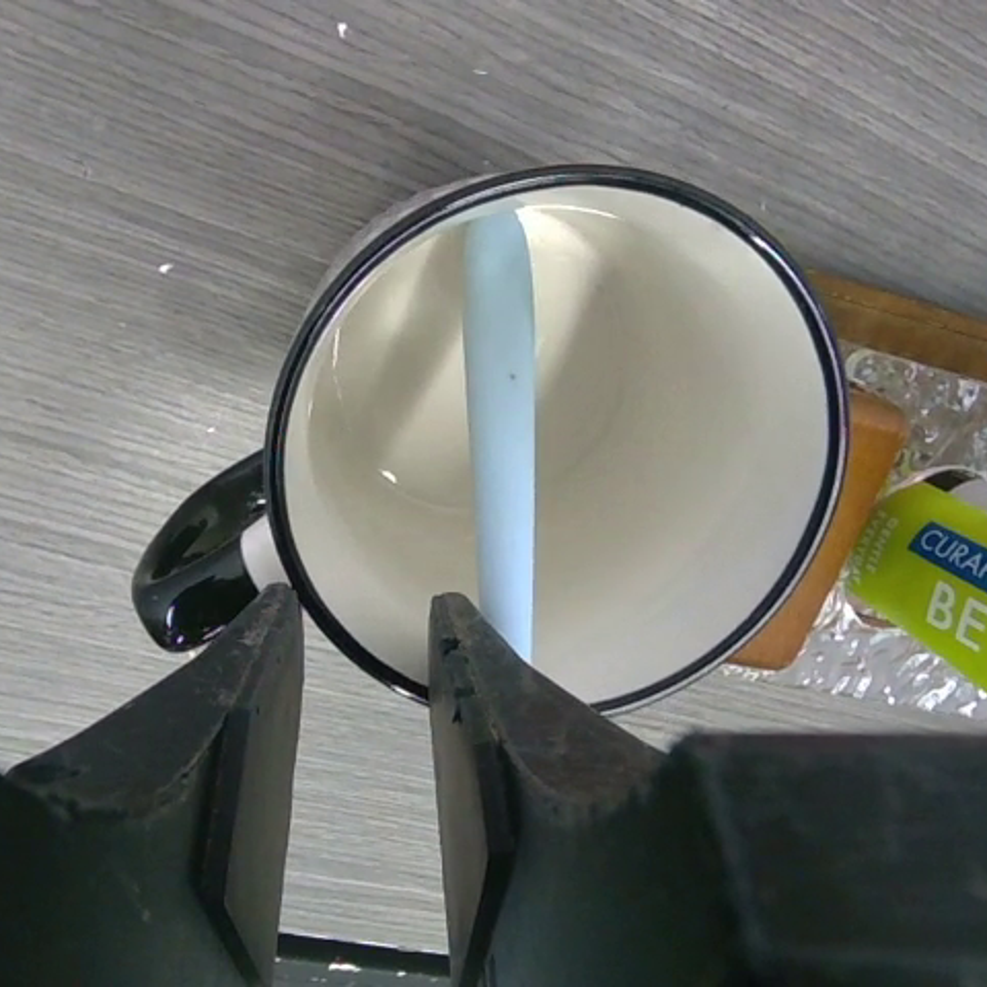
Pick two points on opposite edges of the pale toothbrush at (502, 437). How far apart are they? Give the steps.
Real size ≈ 1.1 cm
Edges: (469, 437), (535, 437)
Apparent size = 535 - 469 = 66 px
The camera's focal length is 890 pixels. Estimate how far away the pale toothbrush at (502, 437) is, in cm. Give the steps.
Distance = focal length · real size / apparent size = 890 · 1.1 / 66 = 14.8 cm
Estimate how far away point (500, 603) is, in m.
0.149
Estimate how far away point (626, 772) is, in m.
0.073
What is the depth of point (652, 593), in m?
0.165
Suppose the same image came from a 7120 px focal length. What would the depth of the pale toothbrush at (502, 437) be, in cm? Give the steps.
Distance = focal length · real size / apparent size = 7120 · 1.1 / 66 = 118.7 cm
